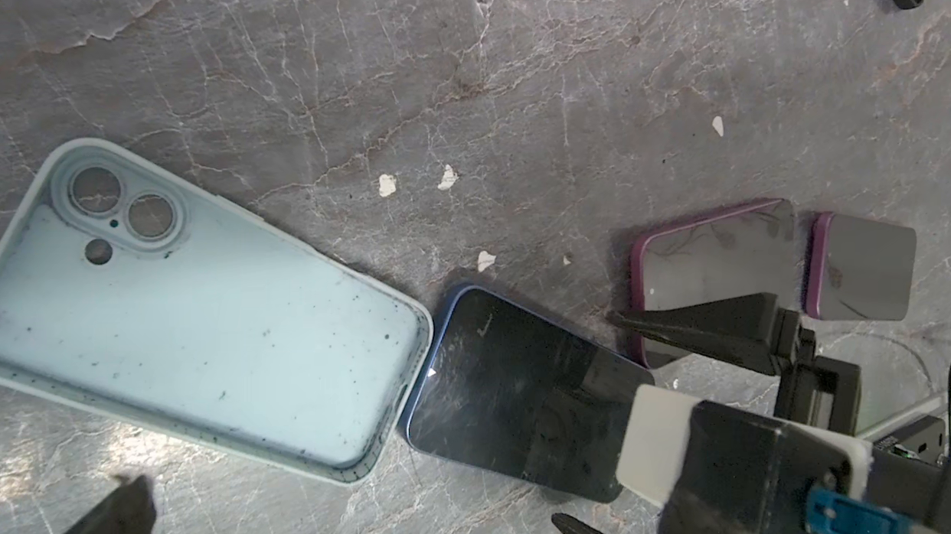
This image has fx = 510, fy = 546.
Which word, right or left, makes 'the blue-edged phone is not to the ___ of the gripper' false from the camera's view? Right
Would an arrow drawn from the gripper pointing toward the blue-edged phone aim to the right or left? Right
